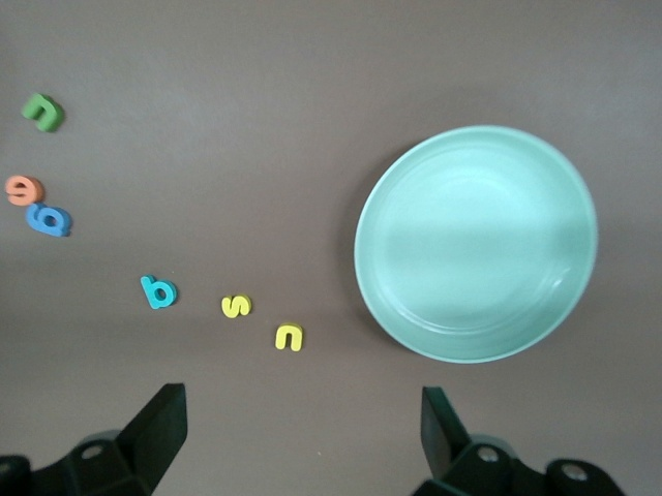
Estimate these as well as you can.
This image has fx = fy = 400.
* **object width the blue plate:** 20cm
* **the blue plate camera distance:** 35cm
